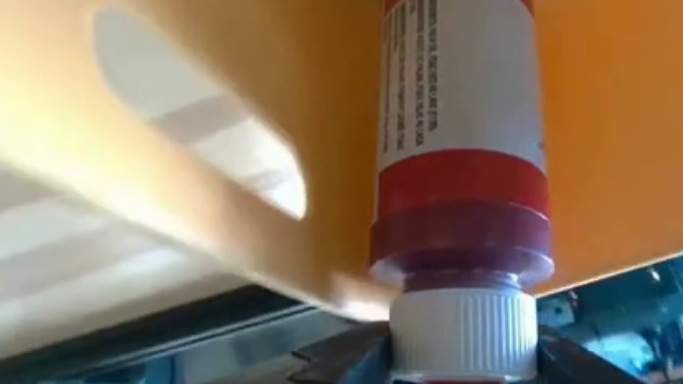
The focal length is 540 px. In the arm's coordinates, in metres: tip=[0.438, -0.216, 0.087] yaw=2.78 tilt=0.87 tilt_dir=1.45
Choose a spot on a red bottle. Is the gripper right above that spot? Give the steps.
Red bottle: pixel (461, 154)
Going straight down, the gripper lands at: (359, 12)
Offset right in the image ~ 0.006 m
Offset up in the image ~ 0.026 m, ignoring height (the point only appears below the landing spot because of the viewpoint)
Image right, in the arm's axes = (cos(yaw), sin(yaw)) = (cos(2.78), sin(2.78)) = (-0.935, 0.354)
Image up, in the arm's axes = (-sin(yaw), cos(yaw)) = (-0.354, -0.935)
Move = offset right * image right + offset up * image up = 0.006 * (-0.935, 0.354) + 0.026 * (-0.354, -0.935) = (-0.015, -0.022) m
Goal = tip + move = (0.438, -0.216) + (-0.015, -0.022) = (0.423, -0.238) m
Distance to move = sqrt((-0.015)**2 + (-0.022)**2) = 0.027 m
Lined up (within 0.02 m)? 0.027 >= 0.02, so no
